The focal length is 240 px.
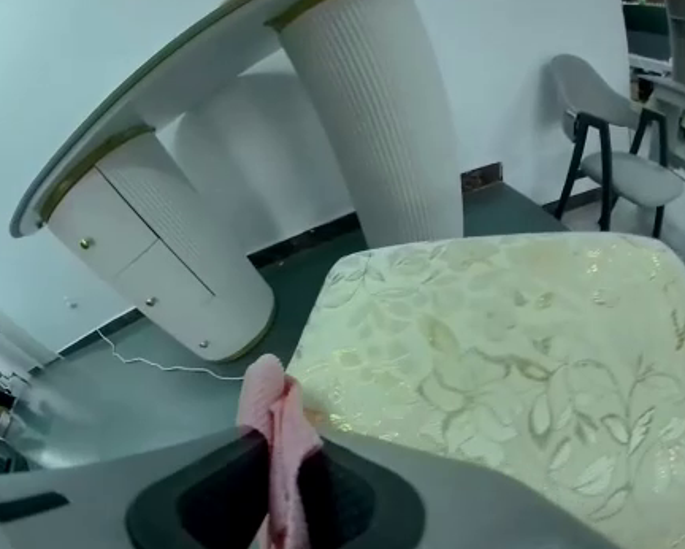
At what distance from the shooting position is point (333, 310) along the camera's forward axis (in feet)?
0.659

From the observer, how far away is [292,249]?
1.101 metres

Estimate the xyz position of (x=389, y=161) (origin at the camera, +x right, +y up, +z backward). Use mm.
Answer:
(102, 232, -490)

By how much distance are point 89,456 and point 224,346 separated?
100.7 cm

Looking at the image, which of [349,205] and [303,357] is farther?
[349,205]

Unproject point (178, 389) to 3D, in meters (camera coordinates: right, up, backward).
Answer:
(-0.612, -0.439, -0.699)

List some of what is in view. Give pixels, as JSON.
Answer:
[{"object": "pink cloth", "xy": [278, 464]}]

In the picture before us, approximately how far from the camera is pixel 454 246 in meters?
0.205

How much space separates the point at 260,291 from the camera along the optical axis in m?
0.802

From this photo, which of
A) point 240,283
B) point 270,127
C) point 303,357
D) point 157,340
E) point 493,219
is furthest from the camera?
point 157,340

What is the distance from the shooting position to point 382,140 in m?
0.461

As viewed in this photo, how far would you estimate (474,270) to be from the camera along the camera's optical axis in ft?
0.587

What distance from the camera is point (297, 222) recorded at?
1.028m

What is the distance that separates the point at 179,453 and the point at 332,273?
20.5 centimetres

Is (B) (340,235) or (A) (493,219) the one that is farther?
(B) (340,235)

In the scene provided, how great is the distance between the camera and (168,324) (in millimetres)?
572

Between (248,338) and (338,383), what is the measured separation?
672 millimetres

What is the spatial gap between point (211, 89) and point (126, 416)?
4.484 feet
